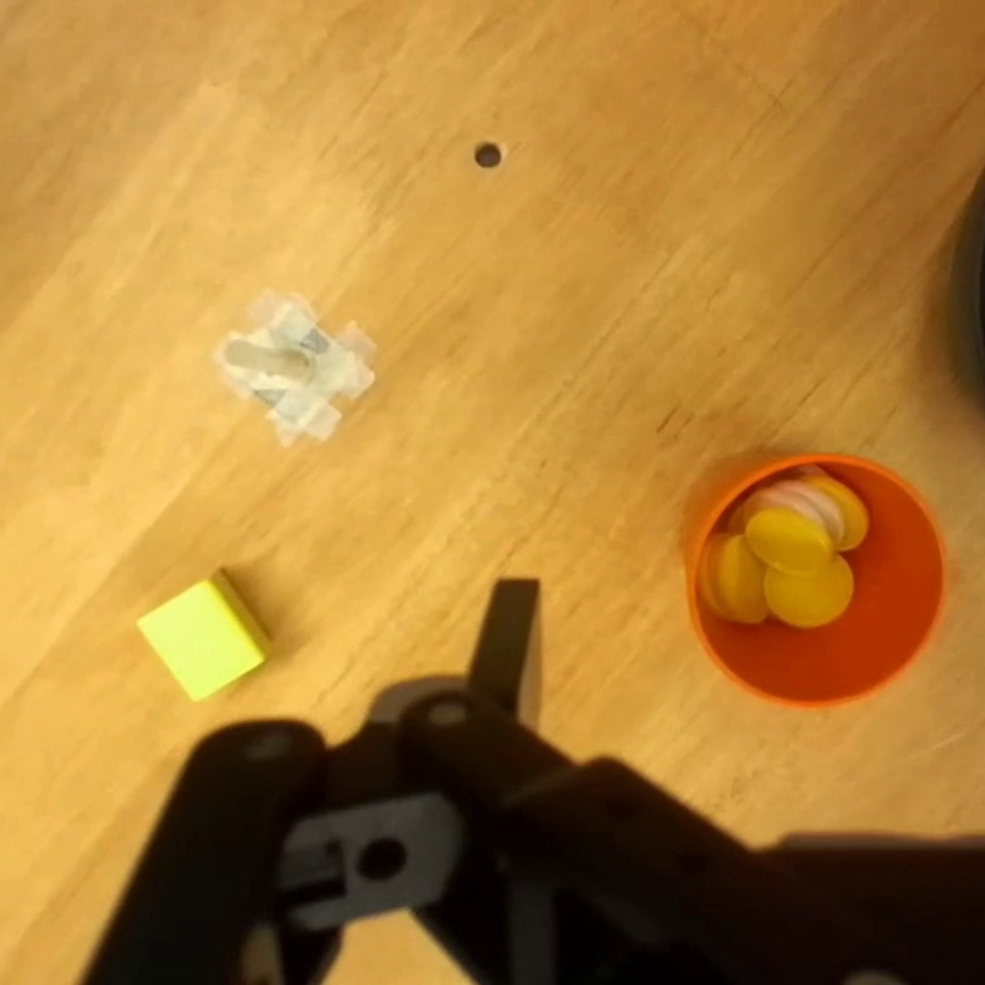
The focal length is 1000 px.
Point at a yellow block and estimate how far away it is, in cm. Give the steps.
Pixel: (203, 631)
Edges: (178, 596), (234, 679)
Span in the image = sqrt((234 - 178)**2 + (679 - 596)**2) = 100 px
Real span ~ 3.4 cm
Depth = focal length * real span / span in the image = 1000 * 3.4 / 100 = 34.0 cm
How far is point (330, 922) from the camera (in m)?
0.11
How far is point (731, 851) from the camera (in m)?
0.09
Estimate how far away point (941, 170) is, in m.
0.35
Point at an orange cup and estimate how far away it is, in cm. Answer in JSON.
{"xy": [810, 668], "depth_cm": 31.5}
